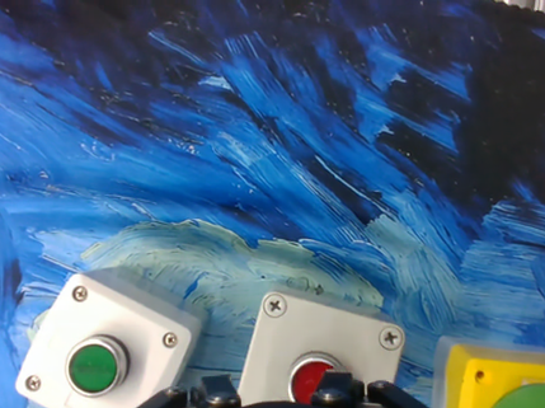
**Question:** Shifting my gaze from the red button at (302,383) to the small green button at (94,364) in this shot, do my eyes move left or right?
**Answer:** left

**Question:** From the camera's view, which side of the red button at (302,383) faces away from the small green button at (94,364), right or left, so a sideways reach there won't hit the small green button at (94,364)?
**Answer:** right

